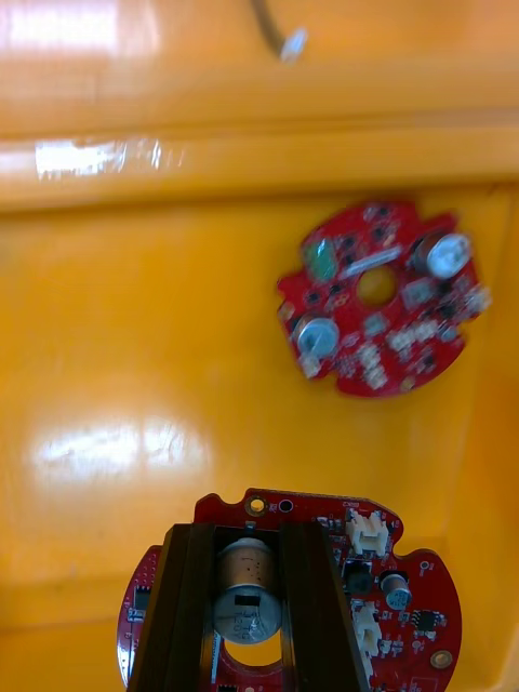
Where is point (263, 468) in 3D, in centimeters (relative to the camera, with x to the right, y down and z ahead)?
(0.8, 7.4, 23.6)

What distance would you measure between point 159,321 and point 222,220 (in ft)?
0.178

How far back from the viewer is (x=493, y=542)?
230mm

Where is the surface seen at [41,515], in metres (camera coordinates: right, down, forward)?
(-0.117, 0.102, 0.238)

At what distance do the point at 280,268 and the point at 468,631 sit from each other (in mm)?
252

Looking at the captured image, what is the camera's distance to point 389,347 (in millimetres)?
196

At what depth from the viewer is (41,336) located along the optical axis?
0.194 metres

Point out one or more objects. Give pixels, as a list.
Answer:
- round red circuit board (417, 606)

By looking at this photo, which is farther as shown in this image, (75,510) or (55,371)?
(75,510)

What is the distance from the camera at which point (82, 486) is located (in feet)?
0.760

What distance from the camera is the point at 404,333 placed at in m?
0.194

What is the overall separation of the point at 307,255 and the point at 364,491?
0.151 meters

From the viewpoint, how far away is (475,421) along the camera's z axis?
0.759 feet

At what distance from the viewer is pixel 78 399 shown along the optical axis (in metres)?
0.209

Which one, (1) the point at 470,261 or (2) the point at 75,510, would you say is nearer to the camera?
(1) the point at 470,261

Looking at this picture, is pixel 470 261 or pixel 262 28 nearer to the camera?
pixel 262 28

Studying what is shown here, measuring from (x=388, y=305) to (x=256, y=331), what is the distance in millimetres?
62

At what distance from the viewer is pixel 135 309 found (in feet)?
0.630
